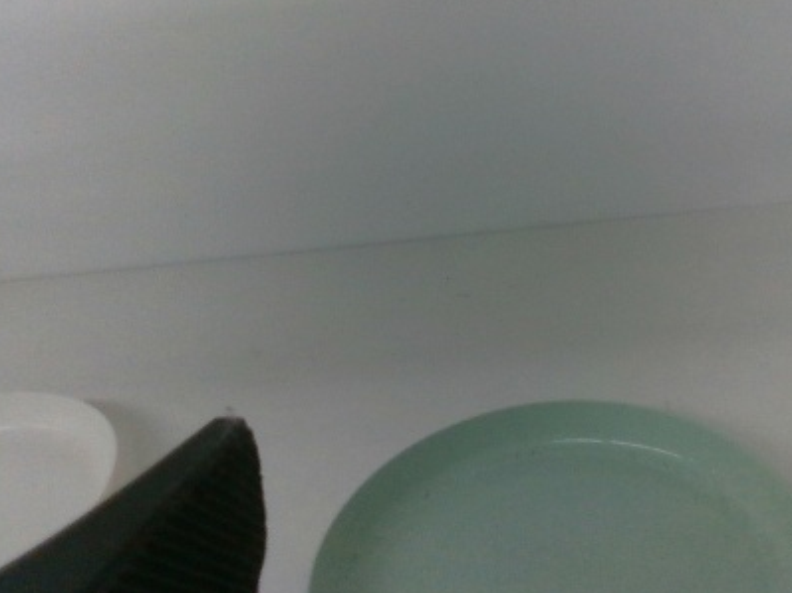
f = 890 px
Could you work out how far sideways the hand needs to shift to line up with the green bowl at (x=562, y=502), in centimetres? Round it. Leave out the unit. Count right as positive.
3
In the gripper's frame of reference, is the green bowl up or down from the jaws' axis, and how much, in centimetres? Round it. Leave out the unit. Positive means down.
16
Estimate depth: the green bowl. Report lengths in centimetres. Round it. Leave out the unit.
38
